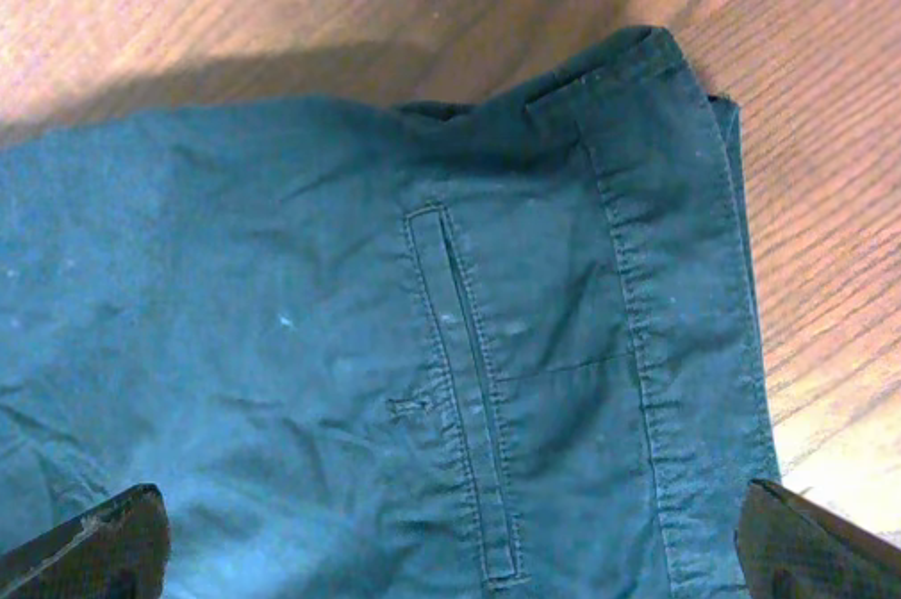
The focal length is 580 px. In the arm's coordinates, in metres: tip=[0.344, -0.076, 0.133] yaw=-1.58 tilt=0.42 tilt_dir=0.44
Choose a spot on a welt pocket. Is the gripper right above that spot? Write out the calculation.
Welt pocket: pixel (462, 410)
Where the gripper would land: (513, 389)
Error right in the image ≈ -0.021 m
Error up in the image ≈ -0.010 m
Image right, in the arm's axes = (cos(yaw), sin(yaw)) = (cos(-1.58), sin(-1.58)) = (-0.009, -1.000)
Image up, in the arm's axes = (-sin(yaw), cos(yaw)) = (1.000, -0.009)
Move = error right * image right + error up * image up = -0.021 * (-0.009, -1.000) + (-0.010) * (1.000, -0.009) = (-0.010, 0.021) m
Target = tip + move = (0.344, -0.076) + (-0.010, 0.021) = (0.334, -0.055) m
Distance to move = sqrt((-0.010)^2 + 0.021^2) = 0.023 m
Lined up (within 0.02 m)? 0.023 >= 0.02, so no
